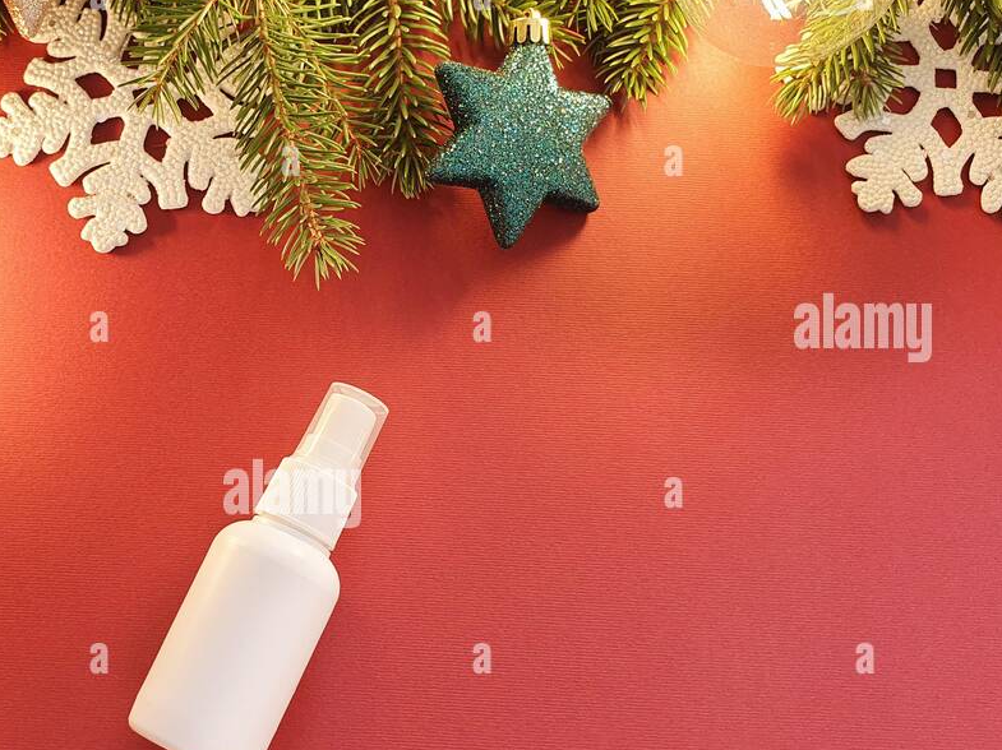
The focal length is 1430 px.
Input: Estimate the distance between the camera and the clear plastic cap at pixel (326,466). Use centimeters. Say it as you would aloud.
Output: Thirty-eight centimetres
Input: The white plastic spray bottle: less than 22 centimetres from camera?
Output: No
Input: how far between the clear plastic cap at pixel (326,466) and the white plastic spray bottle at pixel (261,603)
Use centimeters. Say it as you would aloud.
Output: Four centimetres
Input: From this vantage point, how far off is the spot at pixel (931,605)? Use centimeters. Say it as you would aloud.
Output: Forty-one centimetres
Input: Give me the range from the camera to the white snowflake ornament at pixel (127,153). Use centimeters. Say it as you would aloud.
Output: Forty-one centimetres
